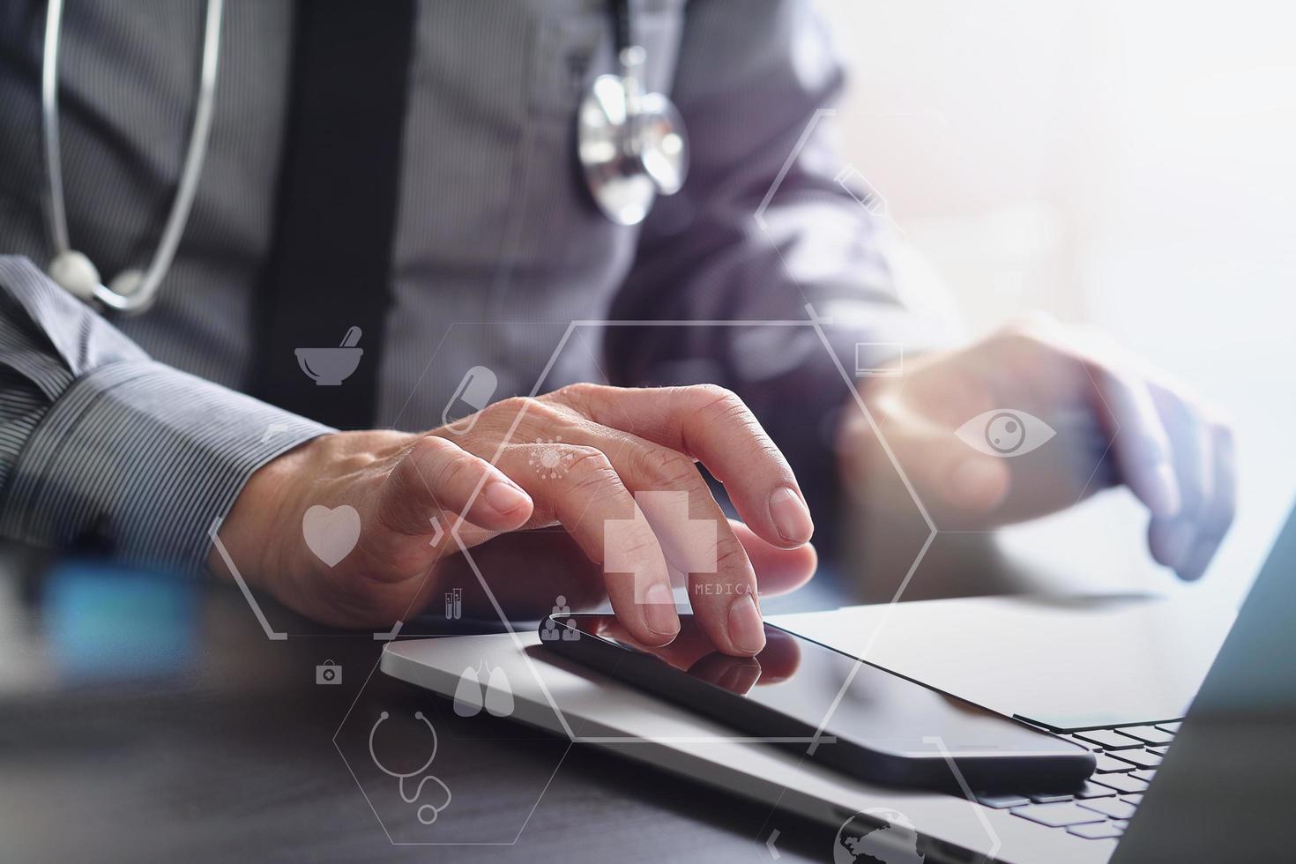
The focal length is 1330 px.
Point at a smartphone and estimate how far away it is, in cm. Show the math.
Pixel: (832, 703)
Opposite edges: (540, 629), (1085, 778)
Apparent size = √((1085 - 540)² + (778 - 629)²) = 565 px
Physical size ≈ 13.0 cm
Distance = focal length × physical size / apparent size = 1330 × 13.0 / 565 = 30.6 cm
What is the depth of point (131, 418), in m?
0.456
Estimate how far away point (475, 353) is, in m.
0.357
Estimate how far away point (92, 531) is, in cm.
44.5
